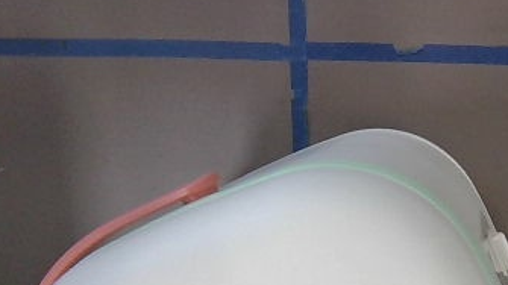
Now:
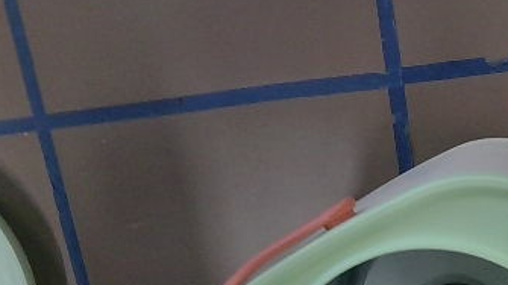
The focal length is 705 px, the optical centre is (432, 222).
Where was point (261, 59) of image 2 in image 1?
[158, 11]
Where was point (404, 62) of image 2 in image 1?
[309, 37]
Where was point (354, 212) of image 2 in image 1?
[216, 190]
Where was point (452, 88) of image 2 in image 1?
[357, 71]
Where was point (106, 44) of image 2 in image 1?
out of view
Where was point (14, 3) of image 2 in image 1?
out of view
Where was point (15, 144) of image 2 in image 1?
out of view
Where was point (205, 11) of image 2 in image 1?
out of view
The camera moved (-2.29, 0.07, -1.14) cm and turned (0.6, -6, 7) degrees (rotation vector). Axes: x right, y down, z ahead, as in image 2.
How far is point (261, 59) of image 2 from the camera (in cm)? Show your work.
In image 1: (158, 11)
Lens distortion: small
With the camera's turn undone = (158, 11) rotated by (-0.6, 6, -7) degrees = (218, 56)
Shift in x = 218 - 261 = -43 px
Pixels from centre = 218 - 432 = -214 px
Depth = (focal length * move right - pixels from centre * move ahead) / shift = (705 * (-2.29) - (-214) * (-1.14)) / (-43) = (-1614.45 - 243.96) / (-43) = -1858.41 / (-43) = 43.2 cm
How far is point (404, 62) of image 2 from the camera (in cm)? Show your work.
In image 1: (309, 37)
Lens distortion: small
With the camera's turn undone = (309, 37) rotated by (-0.6, 6, -7) degrees = (363, 59)
Shift in x = 363 - 404 = -41 px
Pixels from centre = 363 - 432 = -69 px
Depth = (focal length * move right - pixels from centre * move ahead) / shift = (705 * (-2.29) - (-69) * (-1.14)) / (-41) = (-1614.45 - 78.66) / (-41) = -1693.11 / (-41) = 41.3 cm
